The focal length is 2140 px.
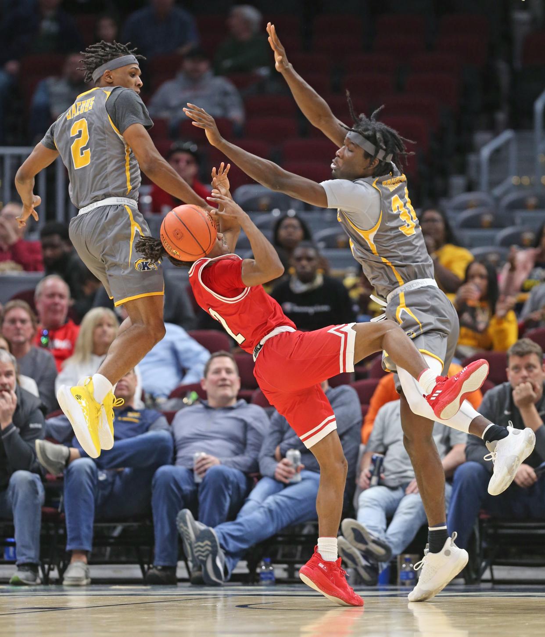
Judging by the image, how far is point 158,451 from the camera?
1445cm

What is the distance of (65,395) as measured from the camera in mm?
10383

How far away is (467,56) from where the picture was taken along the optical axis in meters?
28.7

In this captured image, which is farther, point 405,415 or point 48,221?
point 48,221

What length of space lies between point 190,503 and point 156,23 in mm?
16274

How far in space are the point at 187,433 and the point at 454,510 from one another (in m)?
2.49

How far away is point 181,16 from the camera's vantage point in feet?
95.6

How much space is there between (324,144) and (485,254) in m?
4.21

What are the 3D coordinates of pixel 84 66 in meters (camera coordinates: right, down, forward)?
(-1.01, -1.35, 11.52)

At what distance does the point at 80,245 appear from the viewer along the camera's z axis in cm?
1087

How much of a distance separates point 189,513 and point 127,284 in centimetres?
299

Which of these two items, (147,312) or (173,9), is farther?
(173,9)

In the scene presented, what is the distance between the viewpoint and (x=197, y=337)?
58.2 feet

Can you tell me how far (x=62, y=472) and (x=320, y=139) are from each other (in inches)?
438

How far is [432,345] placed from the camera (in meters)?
10.5

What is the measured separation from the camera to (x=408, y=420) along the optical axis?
1075 centimetres

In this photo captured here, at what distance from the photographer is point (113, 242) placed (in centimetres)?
1057

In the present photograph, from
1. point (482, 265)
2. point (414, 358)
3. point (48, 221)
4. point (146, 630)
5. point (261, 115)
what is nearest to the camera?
point (146, 630)

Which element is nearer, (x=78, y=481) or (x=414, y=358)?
(x=414, y=358)

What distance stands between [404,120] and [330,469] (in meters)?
14.4

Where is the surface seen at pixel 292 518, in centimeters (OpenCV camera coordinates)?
(13, 129, 1377)

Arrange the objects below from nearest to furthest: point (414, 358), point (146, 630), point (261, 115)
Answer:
point (146, 630) → point (414, 358) → point (261, 115)

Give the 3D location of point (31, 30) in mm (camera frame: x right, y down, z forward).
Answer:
(-3425, -4090, 30469)
